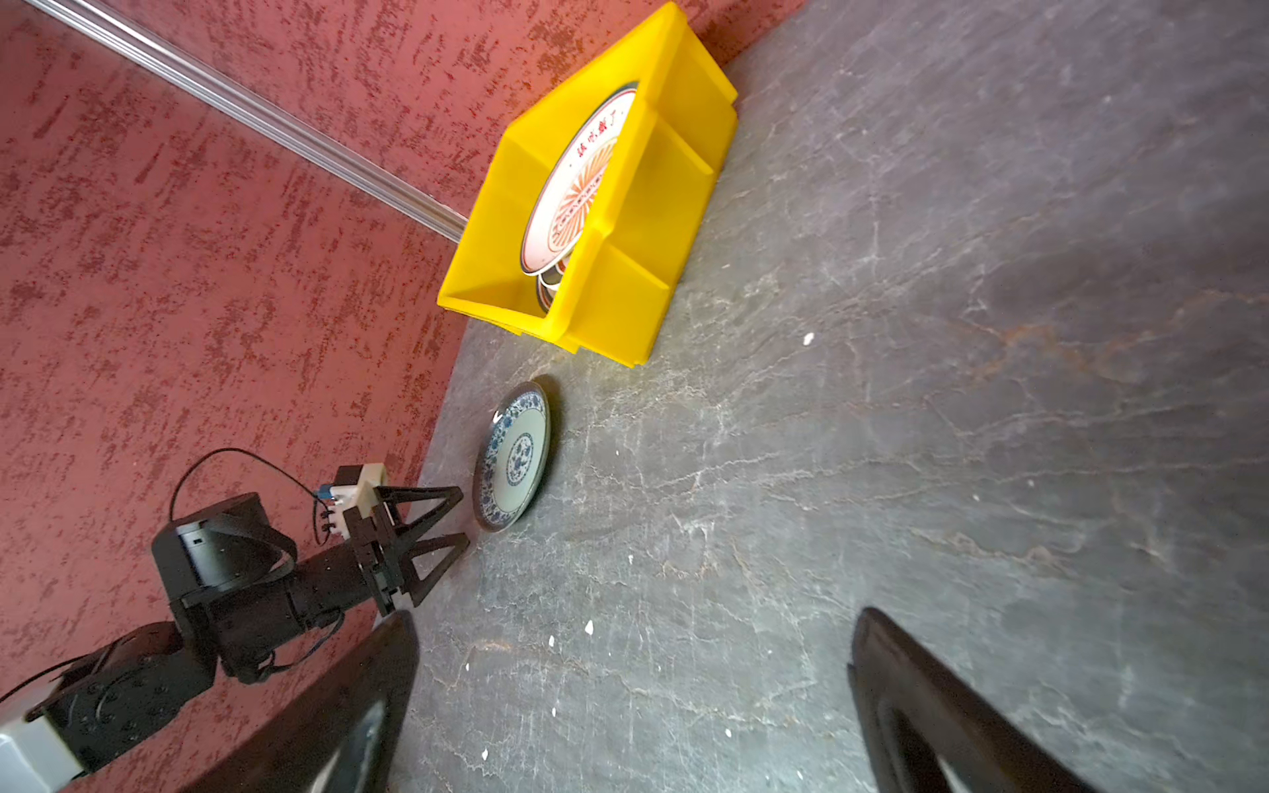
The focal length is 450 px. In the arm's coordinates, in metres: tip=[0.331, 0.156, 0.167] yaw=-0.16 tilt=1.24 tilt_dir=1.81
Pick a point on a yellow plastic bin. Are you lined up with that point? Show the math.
Yellow plastic bin: pixel (605, 315)
Going straight down, the gripper lands at: (907, 665)
Offset right in the picture ≈ -0.113 m
Offset up in the picture ≈ 0.213 m
Picture right, in the arm's axes = (cos(yaw), sin(yaw)) = (cos(-0.16), sin(-0.16)) = (0.987, -0.159)
Picture up, in the arm's axes = (-sin(yaw), cos(yaw)) = (0.159, 0.987)
Move = offset right × picture right + offset up × picture up = -0.113 × (0.987, -0.159) + 0.213 × (0.159, 0.987) = (-0.078, 0.228) m
New position = tip + move = (0.331, 0.156) + (-0.078, 0.228) = (0.253, 0.384) m
Length of the move = √((-0.078)² + 0.228²) = 0.241 m
Lined up (within 0.02 m)? 0.241 ≥ 0.02, so no
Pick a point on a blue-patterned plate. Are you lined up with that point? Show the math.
Blue-patterned plate: pixel (513, 453)
Going straight down, the gripper lands at: (907, 665)
Offset right in the picture ≈ -0.344 m
Offset up in the picture ≈ 0.210 m
Picture right, in the arm's axes = (cos(yaw), sin(yaw)) = (cos(-0.16), sin(-0.16)) = (0.987, -0.159)
Picture up, in the arm's axes = (-sin(yaw), cos(yaw)) = (0.159, 0.987)
Move = offset right × picture right + offset up × picture up = -0.344 × (0.987, -0.159) + 0.210 × (0.159, 0.987) = (-0.306, 0.262) m
New position = tip + move = (0.331, 0.156) + (-0.306, 0.262) = (0.025, 0.418) m
Length of the move = √((-0.306)² + 0.262²) = 0.403 m
Lined up (within 0.02 m)? 0.403 ≥ 0.02, so no
